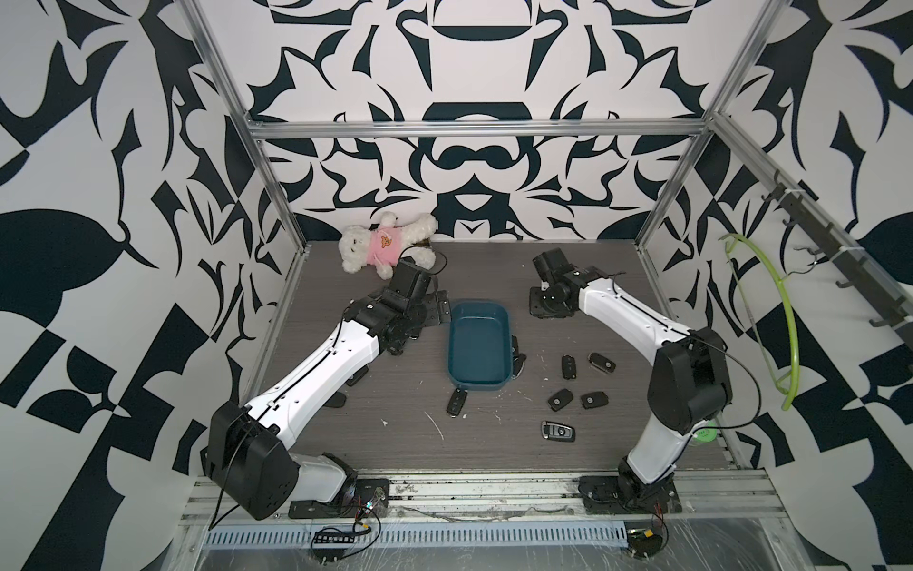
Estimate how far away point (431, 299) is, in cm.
71.8
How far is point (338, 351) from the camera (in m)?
0.50
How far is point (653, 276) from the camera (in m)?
1.20
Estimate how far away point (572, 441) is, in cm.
82.1
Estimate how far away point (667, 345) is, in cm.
49.7
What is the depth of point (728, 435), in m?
0.89
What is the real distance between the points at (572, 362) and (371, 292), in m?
0.59
